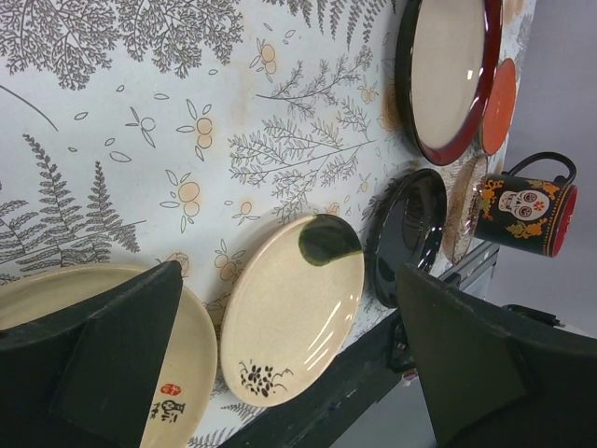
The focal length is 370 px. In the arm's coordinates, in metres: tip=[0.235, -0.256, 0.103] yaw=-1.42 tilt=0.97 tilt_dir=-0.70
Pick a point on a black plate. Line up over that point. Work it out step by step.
Black plate: at (407, 232)
Going straight down, the gripper lands at: (178, 229)
Offset right in the image ≈ 0.258 m
Offset up in the image ≈ -0.059 m
Image right, in the arm's axes = (cos(yaw), sin(yaw)) = (cos(-1.42), sin(-1.42)) = (0.150, -0.989)
Image up, in the arm's axes = (-sin(yaw), cos(yaw)) = (0.989, 0.150)
Move = offset right × image right + offset up × image up = 0.258 × (0.150, -0.989) + (-0.059) × (0.989, 0.150) = (-0.020, -0.264) m
Goal = tip + move = (0.235, -0.256) + (-0.020, -0.264) = (0.215, -0.520) m
Distance to move = √((-0.020)² + (-0.264)²) = 0.265 m
Lined up already (within 0.02 m)? 0.265 ≥ 0.02, so no
